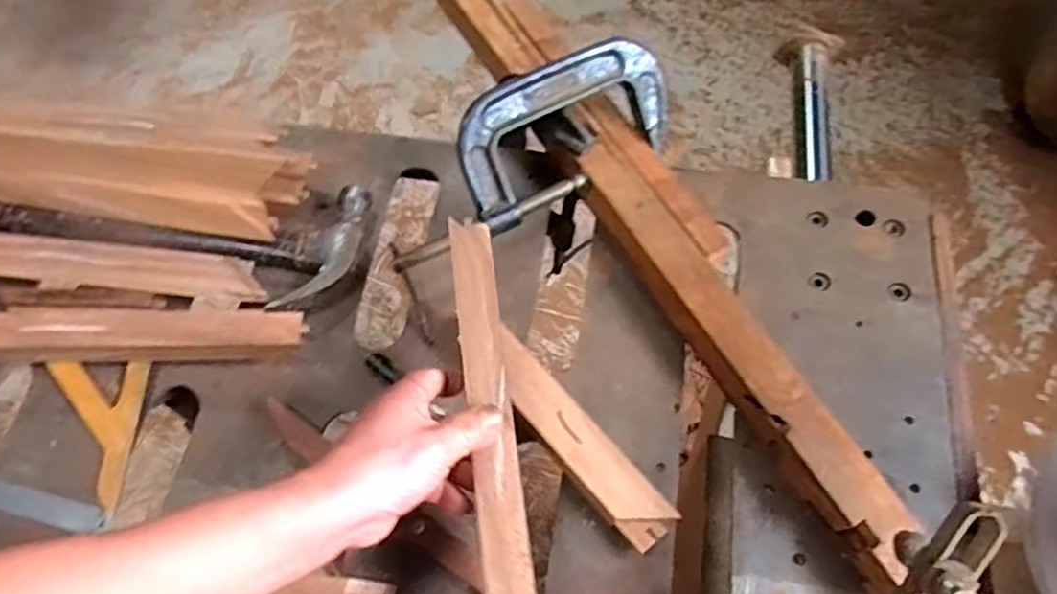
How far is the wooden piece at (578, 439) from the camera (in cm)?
48.8
